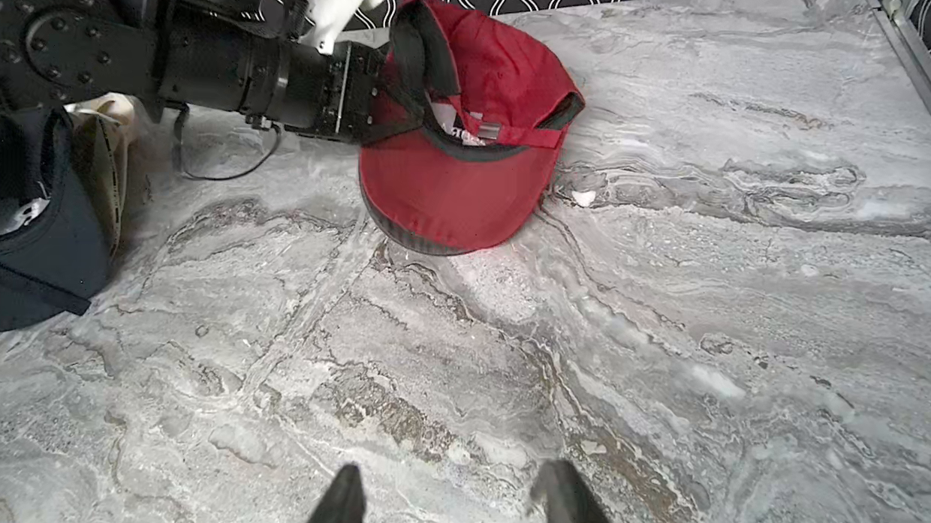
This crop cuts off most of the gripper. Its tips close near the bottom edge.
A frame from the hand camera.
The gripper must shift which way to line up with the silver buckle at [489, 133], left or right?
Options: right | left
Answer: right
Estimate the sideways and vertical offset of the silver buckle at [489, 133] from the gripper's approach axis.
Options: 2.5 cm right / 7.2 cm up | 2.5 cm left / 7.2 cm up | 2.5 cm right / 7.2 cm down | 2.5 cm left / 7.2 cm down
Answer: 2.5 cm right / 7.2 cm down
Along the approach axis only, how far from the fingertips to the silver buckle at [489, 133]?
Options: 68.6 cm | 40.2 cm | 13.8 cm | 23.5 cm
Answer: 40.2 cm
